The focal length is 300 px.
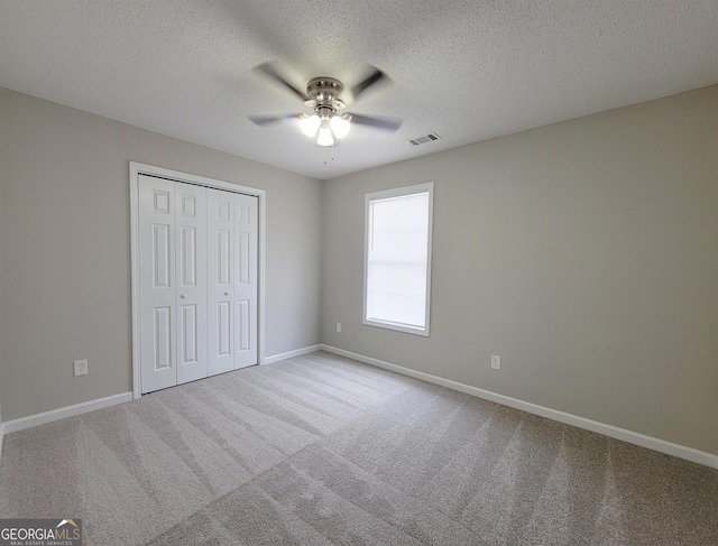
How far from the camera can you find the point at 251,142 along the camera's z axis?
3209mm

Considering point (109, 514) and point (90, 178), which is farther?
point (90, 178)

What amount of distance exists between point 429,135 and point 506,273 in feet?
5.09

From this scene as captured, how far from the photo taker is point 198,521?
155 cm

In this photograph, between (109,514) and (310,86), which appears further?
(310,86)

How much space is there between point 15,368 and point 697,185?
522 cm

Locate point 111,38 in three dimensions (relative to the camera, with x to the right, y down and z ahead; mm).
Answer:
(-1416, -1342, 1708)

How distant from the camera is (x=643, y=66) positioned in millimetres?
1858

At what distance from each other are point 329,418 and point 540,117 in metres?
3.17

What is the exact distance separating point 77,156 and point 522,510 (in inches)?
163

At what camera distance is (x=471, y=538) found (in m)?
1.48

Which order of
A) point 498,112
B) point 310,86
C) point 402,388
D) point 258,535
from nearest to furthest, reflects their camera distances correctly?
point 258,535, point 310,86, point 498,112, point 402,388

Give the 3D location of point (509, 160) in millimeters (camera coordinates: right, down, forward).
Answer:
(1462, -1087, 2891)

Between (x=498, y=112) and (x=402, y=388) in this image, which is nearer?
(x=498, y=112)

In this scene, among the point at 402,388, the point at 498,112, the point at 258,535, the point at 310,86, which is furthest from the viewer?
the point at 402,388

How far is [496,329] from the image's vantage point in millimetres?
2986

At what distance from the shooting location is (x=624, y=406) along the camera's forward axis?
235 cm

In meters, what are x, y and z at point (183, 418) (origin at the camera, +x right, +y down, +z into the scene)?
(-1.51, 1.25, 2.56)

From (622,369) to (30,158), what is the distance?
4958 millimetres

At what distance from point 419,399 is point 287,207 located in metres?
2.95

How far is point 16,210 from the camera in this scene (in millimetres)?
2297

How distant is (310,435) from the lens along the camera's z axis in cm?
235

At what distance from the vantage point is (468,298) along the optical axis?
3.17 m
